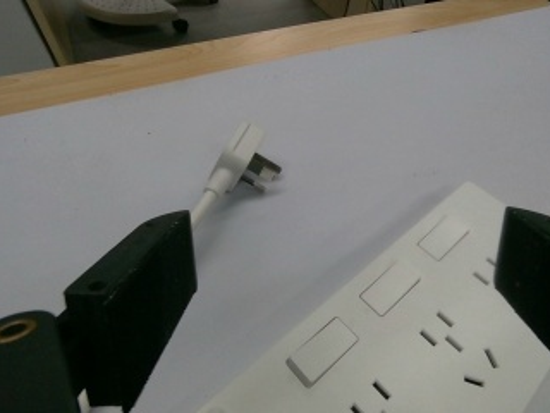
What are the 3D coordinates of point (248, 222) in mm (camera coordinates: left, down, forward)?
(15, 10, 227)

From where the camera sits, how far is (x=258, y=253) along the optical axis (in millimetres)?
213

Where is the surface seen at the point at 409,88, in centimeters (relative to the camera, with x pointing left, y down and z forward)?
(-11.9, -10.4, 31.9)

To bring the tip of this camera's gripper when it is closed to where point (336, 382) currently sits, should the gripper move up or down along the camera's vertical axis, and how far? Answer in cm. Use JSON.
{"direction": "down", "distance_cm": 6.2}

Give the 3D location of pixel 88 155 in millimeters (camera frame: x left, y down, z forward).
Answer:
(126, -34, 264)

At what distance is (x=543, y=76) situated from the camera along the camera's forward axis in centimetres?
33.4

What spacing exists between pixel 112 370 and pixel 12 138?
0.879ft

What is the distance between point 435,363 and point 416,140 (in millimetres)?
176

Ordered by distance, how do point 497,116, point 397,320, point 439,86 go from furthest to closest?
point 439,86
point 497,116
point 397,320

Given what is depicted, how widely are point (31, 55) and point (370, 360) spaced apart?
1.458 m

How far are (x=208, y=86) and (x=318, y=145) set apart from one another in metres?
0.113

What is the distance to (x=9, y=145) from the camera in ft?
0.888

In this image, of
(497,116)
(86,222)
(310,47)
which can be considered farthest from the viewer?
(310,47)

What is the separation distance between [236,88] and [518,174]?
0.228m

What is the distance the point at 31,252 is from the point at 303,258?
0.150 metres

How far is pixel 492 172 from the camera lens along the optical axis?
25.3 cm

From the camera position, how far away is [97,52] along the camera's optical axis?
1.593m

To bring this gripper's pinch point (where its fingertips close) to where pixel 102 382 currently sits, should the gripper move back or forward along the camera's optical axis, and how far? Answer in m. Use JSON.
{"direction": "back", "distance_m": 0.042}

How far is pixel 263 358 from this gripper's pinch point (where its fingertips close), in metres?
0.071

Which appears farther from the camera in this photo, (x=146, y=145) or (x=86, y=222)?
(x=146, y=145)

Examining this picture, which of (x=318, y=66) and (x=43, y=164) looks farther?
(x=318, y=66)

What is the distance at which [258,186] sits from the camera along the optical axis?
24.1cm

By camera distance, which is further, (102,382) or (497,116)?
(497,116)

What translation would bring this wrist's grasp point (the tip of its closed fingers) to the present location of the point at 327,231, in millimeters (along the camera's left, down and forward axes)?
(-13, 7, 110)

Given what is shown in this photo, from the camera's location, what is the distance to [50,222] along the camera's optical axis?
22.8 centimetres

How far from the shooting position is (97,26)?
173.6cm

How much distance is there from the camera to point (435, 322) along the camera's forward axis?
16.0cm
